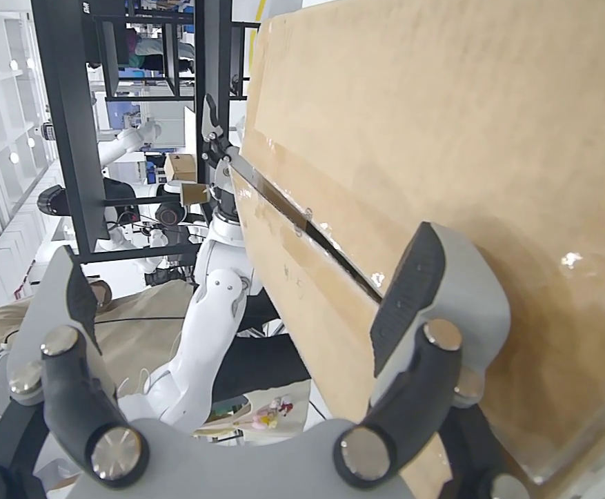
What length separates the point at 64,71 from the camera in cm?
57.6

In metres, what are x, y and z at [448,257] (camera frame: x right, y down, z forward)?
(0.036, 0.002, 0.091)

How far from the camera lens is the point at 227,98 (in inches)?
26.12

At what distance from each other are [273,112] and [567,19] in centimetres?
19.6

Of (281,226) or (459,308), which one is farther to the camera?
(281,226)

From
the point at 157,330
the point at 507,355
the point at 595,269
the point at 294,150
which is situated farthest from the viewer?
the point at 157,330

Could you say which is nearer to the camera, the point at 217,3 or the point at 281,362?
the point at 217,3

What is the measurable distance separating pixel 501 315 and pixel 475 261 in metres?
0.014

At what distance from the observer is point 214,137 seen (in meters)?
0.397

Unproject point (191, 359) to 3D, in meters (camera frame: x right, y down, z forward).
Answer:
(-0.163, 0.162, 0.491)

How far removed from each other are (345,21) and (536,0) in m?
0.095

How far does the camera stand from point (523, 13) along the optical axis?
94 millimetres

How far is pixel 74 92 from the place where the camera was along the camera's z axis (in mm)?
633

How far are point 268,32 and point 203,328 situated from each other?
38.8 centimetres

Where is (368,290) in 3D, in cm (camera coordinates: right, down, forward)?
(2.9, 2.0, 16.6)

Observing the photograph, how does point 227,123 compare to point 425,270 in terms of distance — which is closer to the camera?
point 425,270

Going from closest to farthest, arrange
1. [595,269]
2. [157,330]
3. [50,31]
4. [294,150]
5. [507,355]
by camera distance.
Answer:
[595,269] < [507,355] < [294,150] < [50,31] < [157,330]

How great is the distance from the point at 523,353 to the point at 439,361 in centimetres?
3.9

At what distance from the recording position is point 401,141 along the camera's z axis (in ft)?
0.436

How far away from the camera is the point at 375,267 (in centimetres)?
15.7

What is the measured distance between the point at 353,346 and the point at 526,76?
0.462 ft

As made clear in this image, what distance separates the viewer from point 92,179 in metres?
0.768

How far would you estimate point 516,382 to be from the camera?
3.96 inches
